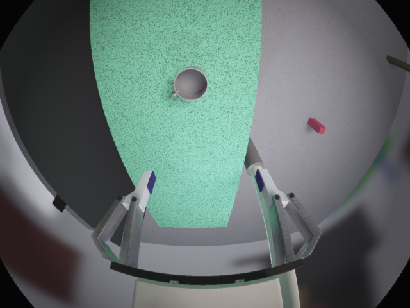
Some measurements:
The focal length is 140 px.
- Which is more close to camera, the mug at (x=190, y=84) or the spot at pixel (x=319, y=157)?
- The mug at (x=190, y=84)
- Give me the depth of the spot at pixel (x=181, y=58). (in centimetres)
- ~36.6 cm
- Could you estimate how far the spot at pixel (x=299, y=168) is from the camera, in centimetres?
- ~173.1 cm
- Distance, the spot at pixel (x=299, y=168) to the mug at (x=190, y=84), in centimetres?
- ~196.7 cm
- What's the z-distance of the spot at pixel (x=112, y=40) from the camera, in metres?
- ~0.294 m
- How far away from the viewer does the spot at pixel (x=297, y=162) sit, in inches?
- ~64.9 in
